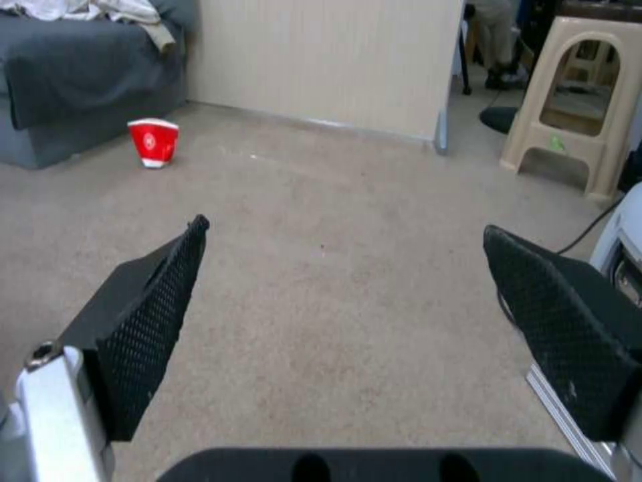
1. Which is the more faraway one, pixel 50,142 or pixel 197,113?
pixel 197,113
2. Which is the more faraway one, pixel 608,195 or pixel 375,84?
pixel 375,84
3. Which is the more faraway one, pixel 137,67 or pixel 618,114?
pixel 137,67
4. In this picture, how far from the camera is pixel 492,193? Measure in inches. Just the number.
42.2
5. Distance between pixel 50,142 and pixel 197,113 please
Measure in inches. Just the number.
23.6
